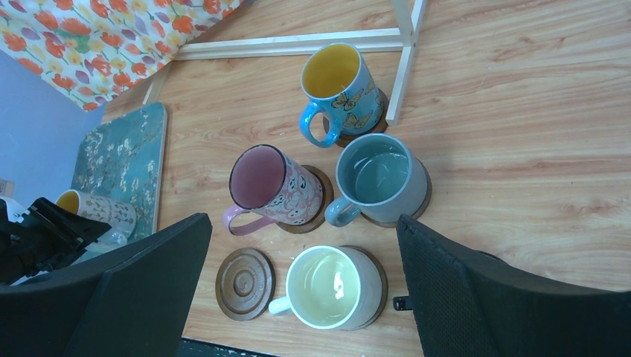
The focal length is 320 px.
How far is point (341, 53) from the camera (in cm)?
42.4
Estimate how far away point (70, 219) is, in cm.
50.4
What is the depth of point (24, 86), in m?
0.743
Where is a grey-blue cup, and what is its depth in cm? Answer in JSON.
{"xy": [382, 176], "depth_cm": 45.0}
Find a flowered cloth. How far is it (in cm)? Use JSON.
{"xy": [93, 44], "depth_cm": 63.4}
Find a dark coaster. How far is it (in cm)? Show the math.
Pixel: (246, 278)
Edge pixels: (245, 248), (245, 320)
Size in pixels = 320 − 248 = 72 px
True size ≈ 10.7 cm
Depth = focal length × true size / size in pixels = 320 × 10.7 / 72 = 47.6 cm
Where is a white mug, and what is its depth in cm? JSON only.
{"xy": [332, 297], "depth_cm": 43.6}
